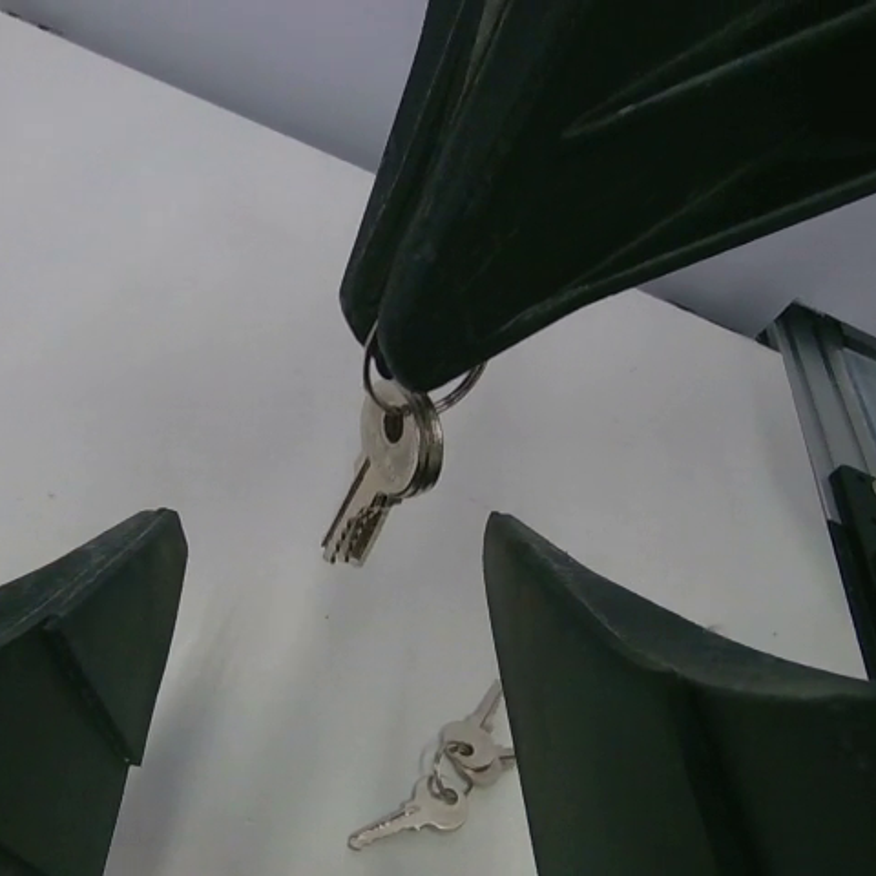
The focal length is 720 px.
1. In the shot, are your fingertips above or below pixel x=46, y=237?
below
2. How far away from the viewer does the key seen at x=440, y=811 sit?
24.3 centimeters
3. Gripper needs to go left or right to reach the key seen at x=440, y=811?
right
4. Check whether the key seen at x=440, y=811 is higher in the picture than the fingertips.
no
